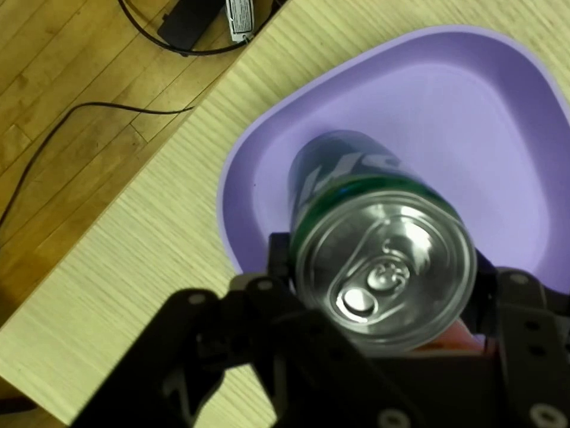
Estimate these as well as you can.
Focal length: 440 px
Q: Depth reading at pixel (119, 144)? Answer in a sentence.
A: Looking through the camera, pixel (119, 144) is about 98.3 centimeters away.
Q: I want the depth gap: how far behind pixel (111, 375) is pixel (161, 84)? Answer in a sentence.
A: Compared with pixel (111, 375), pixel (161, 84) is farther from the lens by 84.8 centimeters.
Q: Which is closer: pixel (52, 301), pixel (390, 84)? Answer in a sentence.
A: Of pixel (52, 301) and pixel (390, 84), nearest the camera position is pixel (390, 84).
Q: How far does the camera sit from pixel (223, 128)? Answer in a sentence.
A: The distance from the camera to pixel (223, 128) is 24.6 centimeters.
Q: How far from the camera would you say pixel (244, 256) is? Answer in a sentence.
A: The distance from the camera to pixel (244, 256) comes out to 24.9 centimeters.
